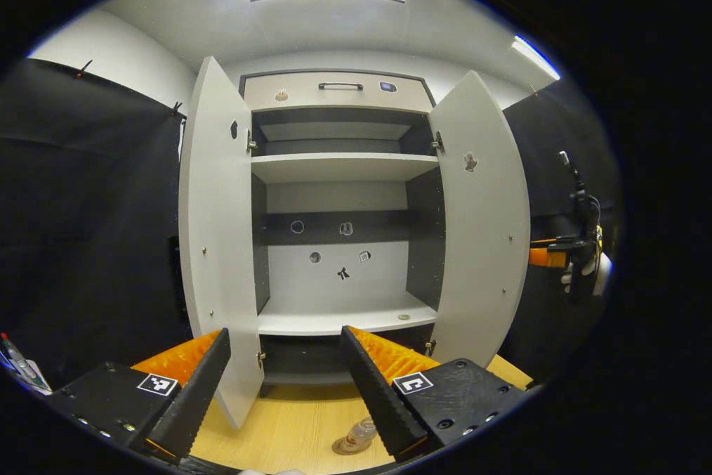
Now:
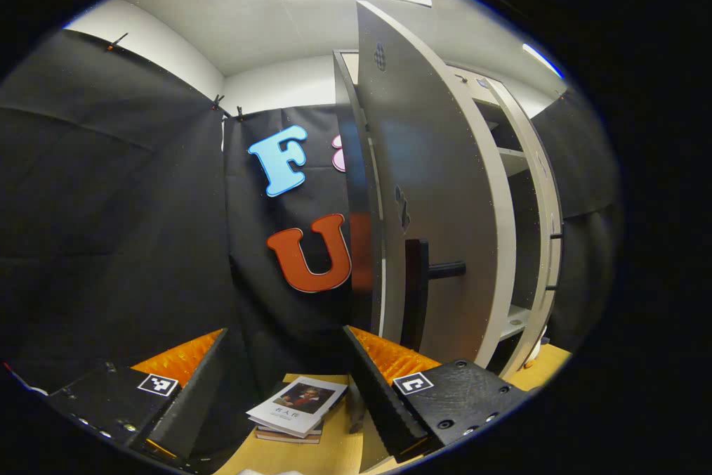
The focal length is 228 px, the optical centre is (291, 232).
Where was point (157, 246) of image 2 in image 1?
[123, 232]
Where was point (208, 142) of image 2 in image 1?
[167, 144]
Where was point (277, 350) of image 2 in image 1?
hidden
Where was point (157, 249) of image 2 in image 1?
[123, 234]
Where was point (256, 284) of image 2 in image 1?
hidden
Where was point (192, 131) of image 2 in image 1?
[152, 138]
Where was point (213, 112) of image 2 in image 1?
[172, 118]
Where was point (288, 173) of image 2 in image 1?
hidden
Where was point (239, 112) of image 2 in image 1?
hidden
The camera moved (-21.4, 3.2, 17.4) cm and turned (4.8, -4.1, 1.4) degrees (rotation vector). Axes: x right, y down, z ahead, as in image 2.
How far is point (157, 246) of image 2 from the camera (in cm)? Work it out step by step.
In image 1: (123, 232)
Lens distortion: too large to triangulate
Depth by eye ≈ 59.5 cm
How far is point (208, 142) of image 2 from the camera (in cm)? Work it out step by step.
In image 1: (167, 144)
Lens distortion: too large to triangulate
Depth by eye ≈ 82.6 cm
